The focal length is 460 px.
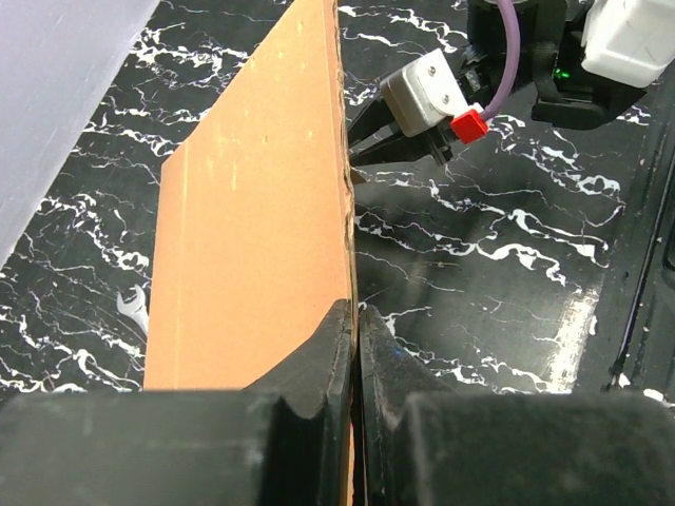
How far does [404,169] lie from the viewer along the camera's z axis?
54.0 centimetres

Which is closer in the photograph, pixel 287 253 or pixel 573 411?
pixel 573 411

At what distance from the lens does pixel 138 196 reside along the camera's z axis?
61.1 cm

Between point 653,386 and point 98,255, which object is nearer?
point 653,386

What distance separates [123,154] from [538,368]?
23.07 inches

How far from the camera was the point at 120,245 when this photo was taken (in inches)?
23.41

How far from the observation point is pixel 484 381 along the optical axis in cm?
45.1

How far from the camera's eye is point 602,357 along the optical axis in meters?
0.436

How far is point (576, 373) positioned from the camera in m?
0.435

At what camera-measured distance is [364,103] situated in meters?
0.579

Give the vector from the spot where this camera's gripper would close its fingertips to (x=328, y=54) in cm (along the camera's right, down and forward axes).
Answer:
(-1.0, -9.9, 3.5)

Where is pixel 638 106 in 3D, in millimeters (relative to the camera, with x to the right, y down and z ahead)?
(346, -168, 500)

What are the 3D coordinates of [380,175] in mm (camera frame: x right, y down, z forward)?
(52, -92, 544)

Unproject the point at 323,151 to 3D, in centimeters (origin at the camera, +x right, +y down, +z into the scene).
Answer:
(-0.5, -3.8, 17.0)

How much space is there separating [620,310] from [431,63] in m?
0.329

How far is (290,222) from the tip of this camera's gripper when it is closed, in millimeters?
46

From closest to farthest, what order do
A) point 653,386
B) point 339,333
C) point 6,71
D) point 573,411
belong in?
point 573,411
point 339,333
point 653,386
point 6,71

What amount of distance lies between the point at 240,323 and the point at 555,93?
300 millimetres

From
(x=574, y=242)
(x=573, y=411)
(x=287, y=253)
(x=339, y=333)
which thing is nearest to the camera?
(x=573, y=411)

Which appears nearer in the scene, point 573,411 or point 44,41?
point 573,411

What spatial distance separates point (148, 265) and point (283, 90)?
0.437 m

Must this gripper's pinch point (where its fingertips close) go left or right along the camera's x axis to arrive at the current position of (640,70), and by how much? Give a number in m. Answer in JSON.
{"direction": "right", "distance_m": 0.205}

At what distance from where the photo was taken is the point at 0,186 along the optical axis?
59.7 cm

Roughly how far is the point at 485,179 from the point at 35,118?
0.577 m

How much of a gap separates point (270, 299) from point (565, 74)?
0.296 metres

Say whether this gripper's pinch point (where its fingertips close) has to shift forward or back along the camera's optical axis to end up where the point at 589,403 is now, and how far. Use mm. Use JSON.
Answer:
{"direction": "back", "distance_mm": 117}

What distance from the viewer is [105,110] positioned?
66.9 centimetres
